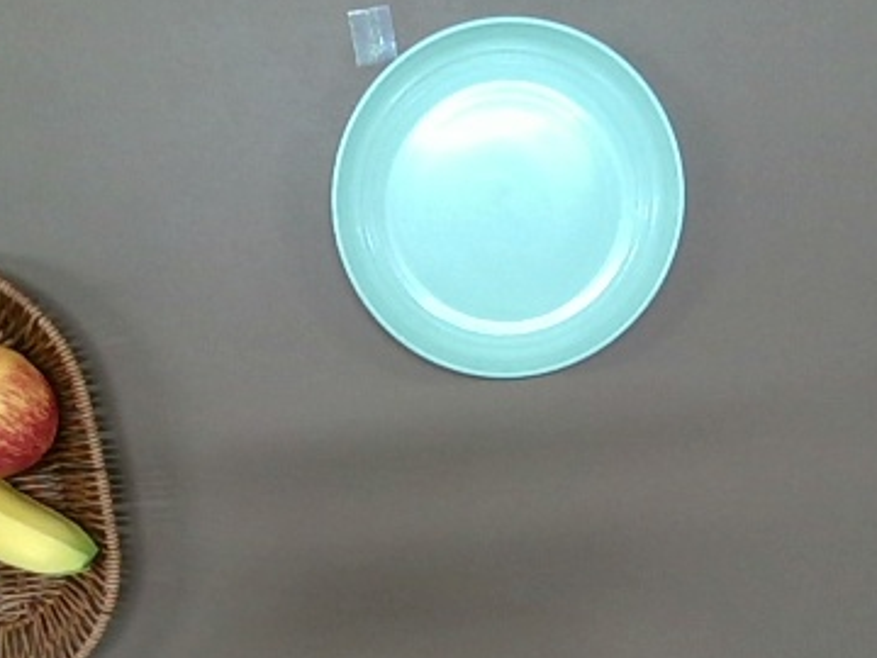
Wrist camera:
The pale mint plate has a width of 0.200 meters.
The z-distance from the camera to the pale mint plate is 0.546 meters.
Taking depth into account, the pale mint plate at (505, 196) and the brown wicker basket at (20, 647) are 0.408 meters apart.
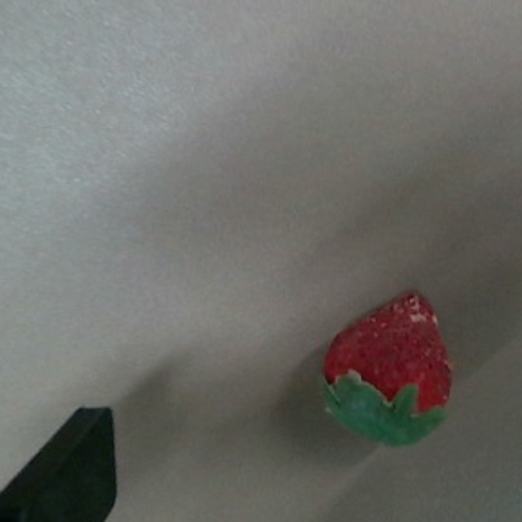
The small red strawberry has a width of 0.033 meters.
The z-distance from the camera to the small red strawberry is 0.165 meters.
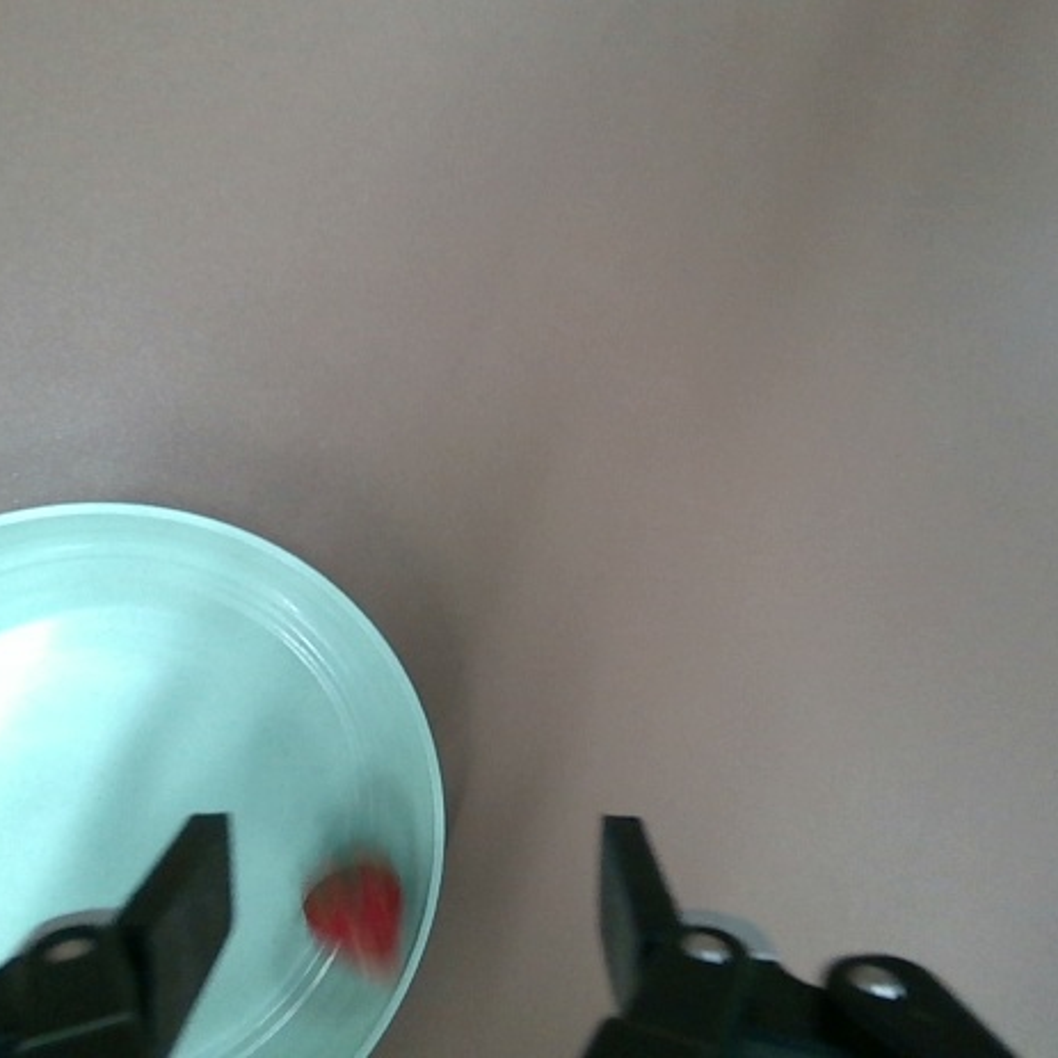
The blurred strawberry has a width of 0.031 meters.
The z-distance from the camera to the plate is 0.261 meters.
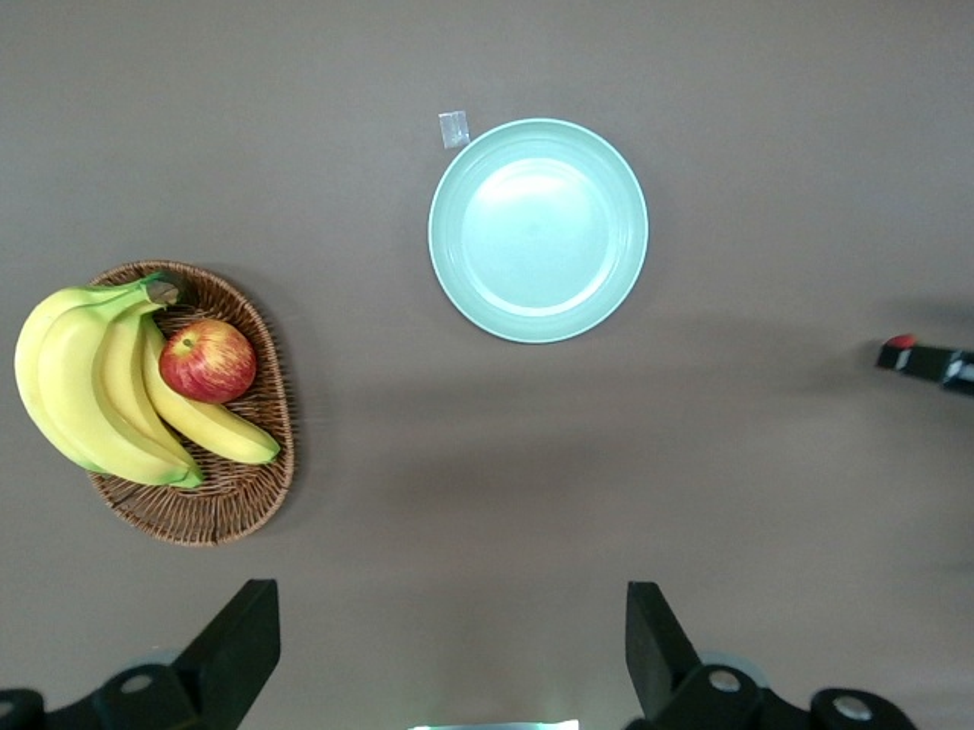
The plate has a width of 0.199 meters.
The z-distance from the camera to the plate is 0.547 meters.
